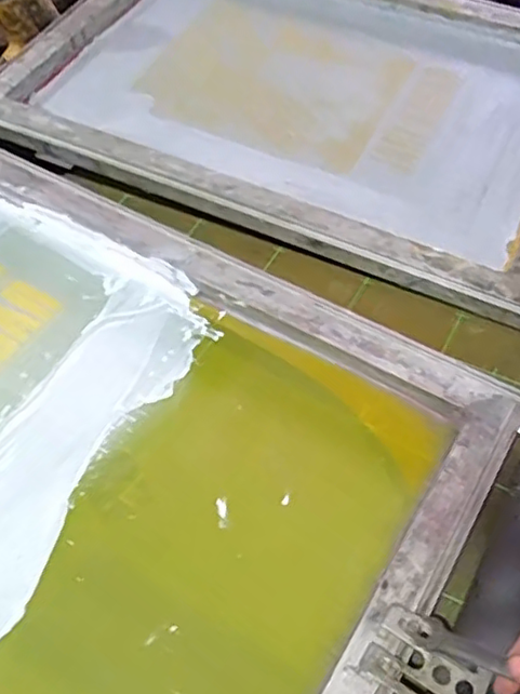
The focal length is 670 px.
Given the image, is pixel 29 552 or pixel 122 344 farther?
pixel 122 344

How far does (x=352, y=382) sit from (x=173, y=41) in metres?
0.579

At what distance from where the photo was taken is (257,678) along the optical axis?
0.483 metres

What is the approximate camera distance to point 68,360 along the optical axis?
64.4cm

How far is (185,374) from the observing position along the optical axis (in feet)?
2.083

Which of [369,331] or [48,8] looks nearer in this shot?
[369,331]

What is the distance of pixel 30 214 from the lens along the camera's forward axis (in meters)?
0.764

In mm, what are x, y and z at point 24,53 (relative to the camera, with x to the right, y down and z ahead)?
(-305, -381, 910)

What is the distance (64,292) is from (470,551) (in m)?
0.467

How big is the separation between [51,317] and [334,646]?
417 millimetres

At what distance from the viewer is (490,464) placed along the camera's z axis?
53.3 cm

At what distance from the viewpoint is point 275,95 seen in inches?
33.72

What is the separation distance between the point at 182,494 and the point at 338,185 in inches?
15.44

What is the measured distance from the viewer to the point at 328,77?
908mm

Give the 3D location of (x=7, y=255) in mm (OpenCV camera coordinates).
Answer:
(-268, -97, 741)

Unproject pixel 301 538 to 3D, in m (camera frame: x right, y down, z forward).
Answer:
(0.033, 0.153, 0.532)

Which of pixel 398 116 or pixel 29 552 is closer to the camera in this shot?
pixel 29 552

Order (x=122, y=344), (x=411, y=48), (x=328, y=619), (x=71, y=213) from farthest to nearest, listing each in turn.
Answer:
(x=411, y=48)
(x=71, y=213)
(x=122, y=344)
(x=328, y=619)

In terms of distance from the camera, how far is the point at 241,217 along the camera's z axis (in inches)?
28.80

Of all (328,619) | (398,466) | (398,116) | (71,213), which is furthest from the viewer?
(398,116)

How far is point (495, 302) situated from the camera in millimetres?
629

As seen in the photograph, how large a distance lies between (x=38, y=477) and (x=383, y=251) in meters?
0.383

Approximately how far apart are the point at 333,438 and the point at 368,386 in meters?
0.064
